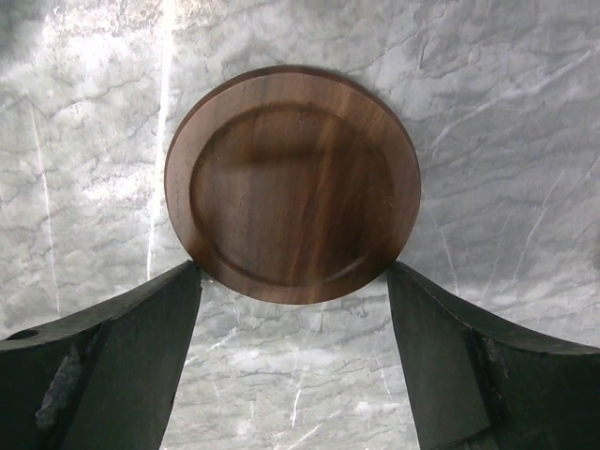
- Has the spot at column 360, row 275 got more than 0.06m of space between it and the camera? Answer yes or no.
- Yes.
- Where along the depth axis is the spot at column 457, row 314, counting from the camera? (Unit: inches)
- 3.5in from the camera.
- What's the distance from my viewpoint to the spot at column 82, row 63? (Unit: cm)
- 11.4cm, roughly.
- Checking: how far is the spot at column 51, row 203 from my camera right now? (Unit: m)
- 0.138m or so.
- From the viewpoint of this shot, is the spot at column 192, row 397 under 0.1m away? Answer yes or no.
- No.
